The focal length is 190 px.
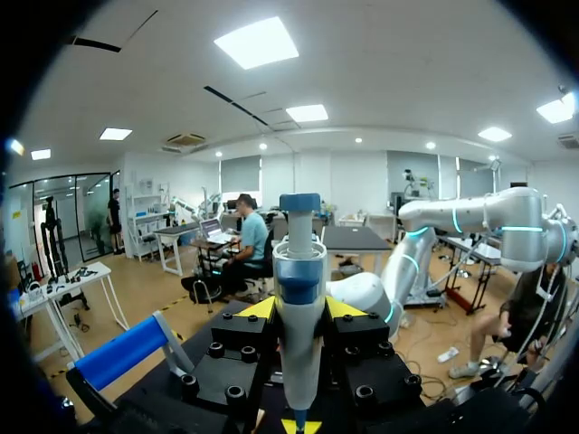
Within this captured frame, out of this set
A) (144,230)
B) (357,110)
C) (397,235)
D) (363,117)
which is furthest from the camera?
(397,235)

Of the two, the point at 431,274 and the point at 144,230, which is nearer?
the point at 431,274

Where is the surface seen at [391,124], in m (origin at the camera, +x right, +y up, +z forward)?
(1.749, 1.927, 2.961)

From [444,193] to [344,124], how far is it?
375.4 cm

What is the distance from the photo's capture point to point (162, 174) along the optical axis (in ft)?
13.172

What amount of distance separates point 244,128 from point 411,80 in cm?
305.9

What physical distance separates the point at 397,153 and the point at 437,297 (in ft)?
13.855

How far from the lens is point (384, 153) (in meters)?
4.703

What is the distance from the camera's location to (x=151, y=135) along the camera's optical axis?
259.5 cm

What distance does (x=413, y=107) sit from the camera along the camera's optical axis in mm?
2080

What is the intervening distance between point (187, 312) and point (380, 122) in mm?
4220

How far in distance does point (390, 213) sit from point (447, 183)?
2175 millimetres

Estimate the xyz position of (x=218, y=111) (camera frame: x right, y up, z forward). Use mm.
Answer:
(-1238, 1773, 2403)

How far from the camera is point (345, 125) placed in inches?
130.92

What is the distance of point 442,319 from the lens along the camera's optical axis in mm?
1472

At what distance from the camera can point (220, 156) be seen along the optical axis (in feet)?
16.829

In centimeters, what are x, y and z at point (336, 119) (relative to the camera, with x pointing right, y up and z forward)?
(69.4, 192.8, 305.6)

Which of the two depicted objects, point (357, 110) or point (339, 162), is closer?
point (357, 110)

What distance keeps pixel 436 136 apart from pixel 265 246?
390.5 centimetres

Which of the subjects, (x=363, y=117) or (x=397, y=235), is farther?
(x=397, y=235)

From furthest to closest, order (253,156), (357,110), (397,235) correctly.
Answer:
(253,156) > (397,235) > (357,110)

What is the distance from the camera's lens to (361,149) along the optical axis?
4810 mm

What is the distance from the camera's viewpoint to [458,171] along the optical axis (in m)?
4.112
